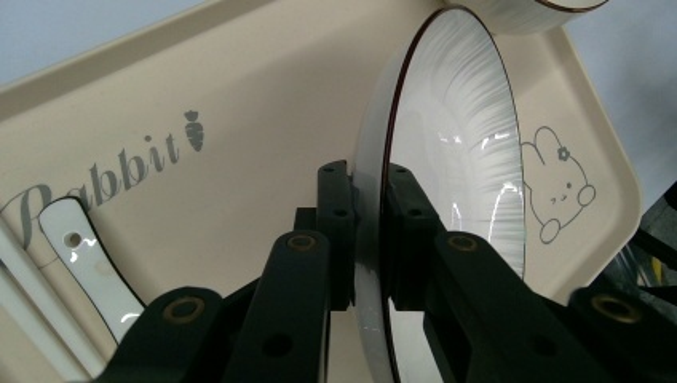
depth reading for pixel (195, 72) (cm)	17
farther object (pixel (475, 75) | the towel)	Not in the image
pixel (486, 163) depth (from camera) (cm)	20
